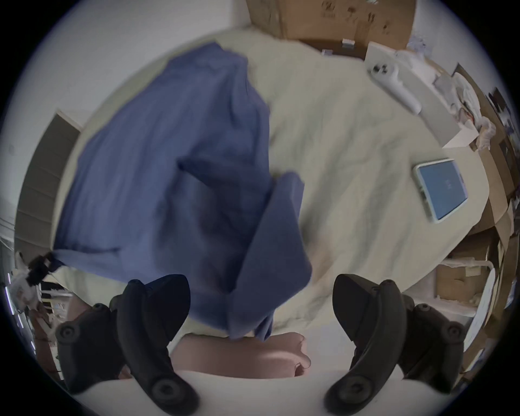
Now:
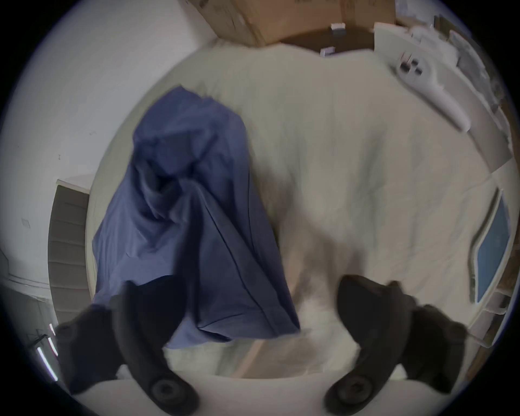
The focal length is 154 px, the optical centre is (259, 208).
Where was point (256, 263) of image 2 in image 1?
[247, 119]
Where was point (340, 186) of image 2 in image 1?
[305, 101]
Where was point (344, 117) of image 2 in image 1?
[318, 80]
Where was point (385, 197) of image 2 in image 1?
[331, 110]
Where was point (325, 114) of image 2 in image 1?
[308, 77]
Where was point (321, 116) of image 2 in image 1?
[304, 78]
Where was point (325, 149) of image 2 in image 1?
[301, 88]
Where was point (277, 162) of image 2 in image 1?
[272, 88]
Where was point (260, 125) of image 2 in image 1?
[268, 75]
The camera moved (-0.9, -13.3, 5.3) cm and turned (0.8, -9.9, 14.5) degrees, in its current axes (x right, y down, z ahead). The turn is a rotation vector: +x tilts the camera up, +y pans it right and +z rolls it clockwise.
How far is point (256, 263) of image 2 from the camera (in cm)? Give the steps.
Match in image 1: (247, 119)
Lens distortion: too large to triangulate
Depth by eye ≈ 10.5 cm
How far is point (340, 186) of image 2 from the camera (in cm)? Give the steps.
Match in image 1: (305, 101)
Lens distortion: too large to triangulate
Depth by eye ≈ 10.1 cm
